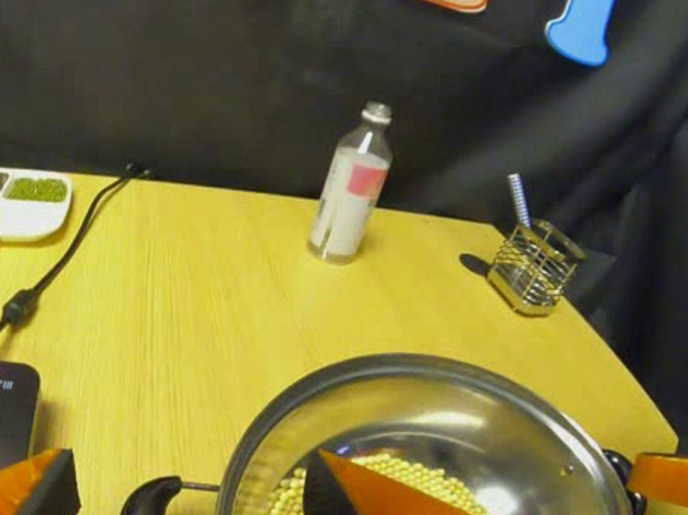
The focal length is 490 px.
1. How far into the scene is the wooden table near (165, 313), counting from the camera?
373 millimetres
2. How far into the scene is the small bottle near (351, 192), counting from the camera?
491 millimetres
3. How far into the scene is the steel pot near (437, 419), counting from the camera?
298 millimetres
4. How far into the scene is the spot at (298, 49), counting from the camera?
546 millimetres
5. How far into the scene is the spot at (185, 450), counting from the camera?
267 millimetres
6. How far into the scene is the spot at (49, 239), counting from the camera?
401 millimetres
